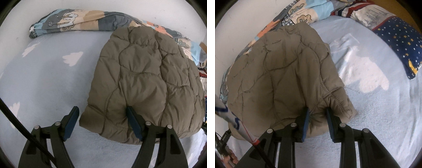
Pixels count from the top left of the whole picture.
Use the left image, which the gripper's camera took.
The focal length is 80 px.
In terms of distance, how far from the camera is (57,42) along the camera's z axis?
1.039 ft

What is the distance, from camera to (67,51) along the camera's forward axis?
0.273 metres

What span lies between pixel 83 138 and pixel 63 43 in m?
0.385

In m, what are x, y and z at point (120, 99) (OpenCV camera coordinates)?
(0.027, 0.019, 0.114)

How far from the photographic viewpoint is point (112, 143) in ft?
0.422

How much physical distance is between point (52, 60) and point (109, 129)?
288mm

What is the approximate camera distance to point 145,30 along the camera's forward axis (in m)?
0.157

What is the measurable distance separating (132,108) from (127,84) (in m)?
0.040

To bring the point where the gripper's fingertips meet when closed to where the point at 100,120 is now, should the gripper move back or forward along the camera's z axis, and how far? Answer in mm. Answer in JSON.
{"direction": "back", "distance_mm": 26}

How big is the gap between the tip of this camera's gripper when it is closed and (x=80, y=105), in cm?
6.2

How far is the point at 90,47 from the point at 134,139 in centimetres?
32.6

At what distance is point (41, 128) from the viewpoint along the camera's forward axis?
0.198 feet

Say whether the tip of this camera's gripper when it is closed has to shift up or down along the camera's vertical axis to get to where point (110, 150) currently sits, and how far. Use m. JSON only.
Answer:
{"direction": "down", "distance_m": 0.092}

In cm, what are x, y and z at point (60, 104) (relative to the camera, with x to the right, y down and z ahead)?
(-9.9, 4.2, 16.3)

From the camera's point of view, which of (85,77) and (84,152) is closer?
(84,152)

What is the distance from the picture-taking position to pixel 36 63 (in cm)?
23.1

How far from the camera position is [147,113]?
104 millimetres

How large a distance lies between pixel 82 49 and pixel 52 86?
0.186 m

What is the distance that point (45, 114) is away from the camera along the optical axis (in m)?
0.145

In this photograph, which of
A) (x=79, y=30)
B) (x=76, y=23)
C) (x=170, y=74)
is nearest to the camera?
(x=170, y=74)

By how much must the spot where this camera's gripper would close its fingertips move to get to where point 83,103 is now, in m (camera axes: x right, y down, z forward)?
(-0.043, 0.002, 0.040)

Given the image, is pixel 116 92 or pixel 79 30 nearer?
pixel 116 92

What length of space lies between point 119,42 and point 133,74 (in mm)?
98

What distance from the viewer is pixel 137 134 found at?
0.224 feet

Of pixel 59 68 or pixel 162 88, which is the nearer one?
pixel 162 88

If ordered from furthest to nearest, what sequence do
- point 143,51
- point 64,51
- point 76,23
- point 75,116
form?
point 76,23
point 64,51
point 143,51
point 75,116

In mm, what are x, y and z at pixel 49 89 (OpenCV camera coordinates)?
(-142, 8, 180)
